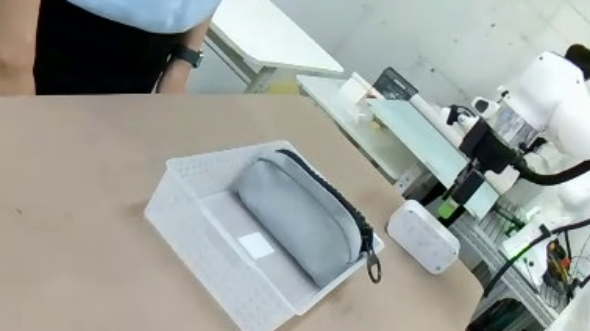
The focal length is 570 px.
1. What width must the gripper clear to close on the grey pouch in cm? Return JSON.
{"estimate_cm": 10.0}
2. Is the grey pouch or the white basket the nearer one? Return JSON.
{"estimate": "white basket"}
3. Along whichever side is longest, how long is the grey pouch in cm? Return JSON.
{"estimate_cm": 18.5}
